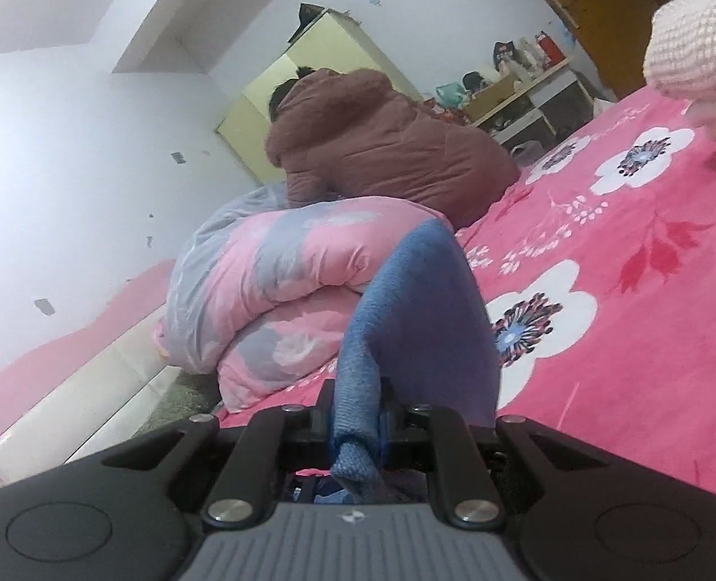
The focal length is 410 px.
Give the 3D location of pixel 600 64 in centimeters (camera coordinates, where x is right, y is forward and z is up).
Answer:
(125.7, 166.8, 116.6)

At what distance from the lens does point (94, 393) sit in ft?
3.841

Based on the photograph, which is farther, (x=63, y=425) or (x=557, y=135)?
(x=557, y=135)

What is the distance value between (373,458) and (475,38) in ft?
8.479

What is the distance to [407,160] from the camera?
3.623 feet

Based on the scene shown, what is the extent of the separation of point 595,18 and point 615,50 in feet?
0.650

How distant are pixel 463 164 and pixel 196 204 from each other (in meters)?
1.517

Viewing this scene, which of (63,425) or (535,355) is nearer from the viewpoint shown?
(535,355)

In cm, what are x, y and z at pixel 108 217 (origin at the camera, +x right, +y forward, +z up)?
(-112.6, 163.5, 33.0)

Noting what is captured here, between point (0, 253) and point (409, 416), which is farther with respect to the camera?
point (0, 253)

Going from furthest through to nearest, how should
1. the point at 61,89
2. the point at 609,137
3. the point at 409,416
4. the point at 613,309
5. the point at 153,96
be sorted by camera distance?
the point at 153,96, the point at 61,89, the point at 609,137, the point at 613,309, the point at 409,416

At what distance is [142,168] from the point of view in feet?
6.290

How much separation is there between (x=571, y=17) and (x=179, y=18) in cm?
254.8

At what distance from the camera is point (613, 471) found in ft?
0.194

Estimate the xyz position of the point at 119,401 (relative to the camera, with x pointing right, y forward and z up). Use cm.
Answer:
(-80.2, 121.5, -37.6)

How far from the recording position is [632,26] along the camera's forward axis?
1544mm

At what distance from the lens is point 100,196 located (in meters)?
1.642

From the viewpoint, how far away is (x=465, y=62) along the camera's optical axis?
7.105ft

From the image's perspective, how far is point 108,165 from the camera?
175.3 centimetres

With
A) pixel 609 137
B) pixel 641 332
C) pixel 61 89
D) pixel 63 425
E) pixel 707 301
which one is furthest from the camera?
pixel 61 89

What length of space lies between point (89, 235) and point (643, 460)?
6.243 ft

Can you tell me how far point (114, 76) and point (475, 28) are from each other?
2200 mm

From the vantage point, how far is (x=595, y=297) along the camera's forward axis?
419mm
